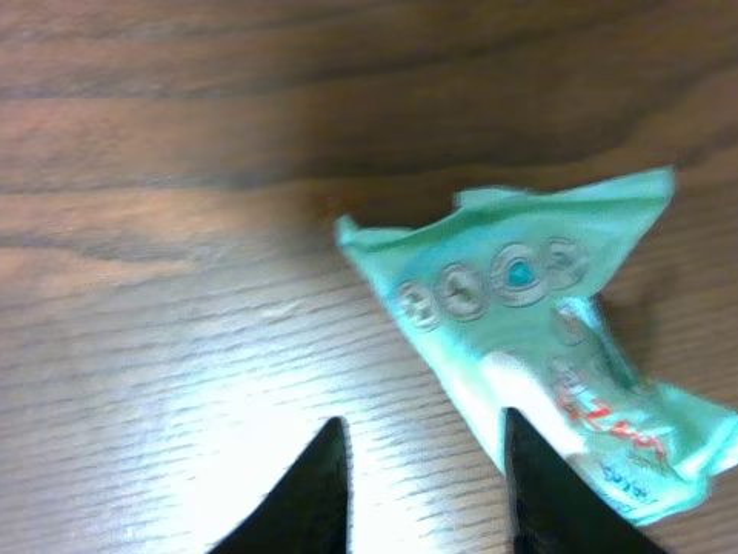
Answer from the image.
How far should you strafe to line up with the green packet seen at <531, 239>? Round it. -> Approximately 3 centimeters to the right.
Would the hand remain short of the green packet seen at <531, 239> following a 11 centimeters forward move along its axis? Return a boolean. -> False
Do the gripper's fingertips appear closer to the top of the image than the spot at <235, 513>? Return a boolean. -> True.
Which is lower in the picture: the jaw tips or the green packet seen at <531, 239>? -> The jaw tips are lower in the picture.
